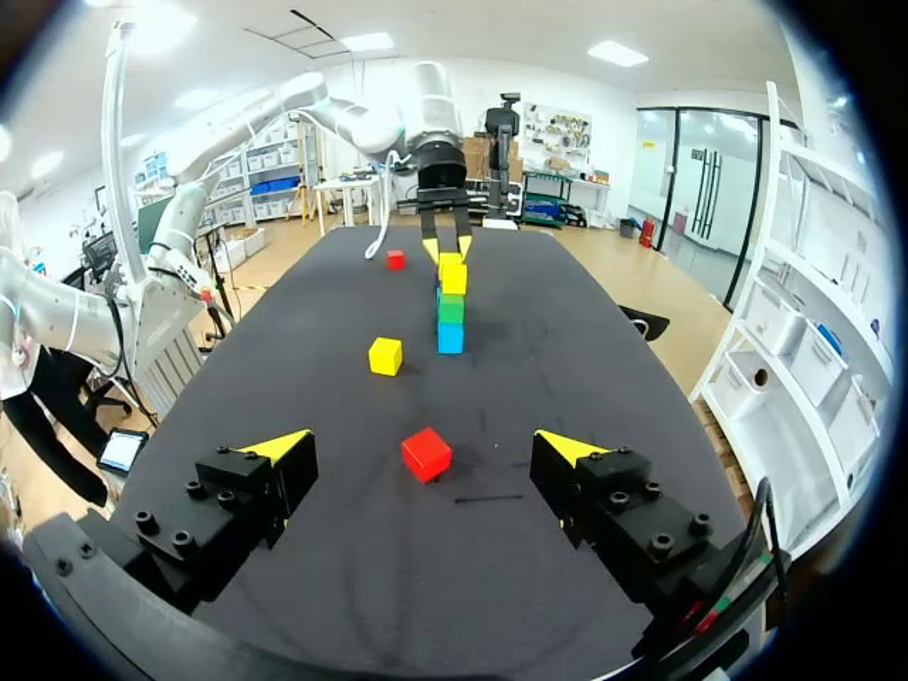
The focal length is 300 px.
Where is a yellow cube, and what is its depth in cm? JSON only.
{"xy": [386, 353], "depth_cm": 33.2}
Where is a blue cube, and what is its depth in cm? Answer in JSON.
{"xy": [449, 332], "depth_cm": 37.1}
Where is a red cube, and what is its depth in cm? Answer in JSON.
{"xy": [427, 453], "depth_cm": 22.7}
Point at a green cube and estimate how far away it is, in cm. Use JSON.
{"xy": [449, 304], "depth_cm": 36.9}
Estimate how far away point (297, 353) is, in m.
0.371
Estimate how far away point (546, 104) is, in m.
3.380
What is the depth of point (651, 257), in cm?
320.6
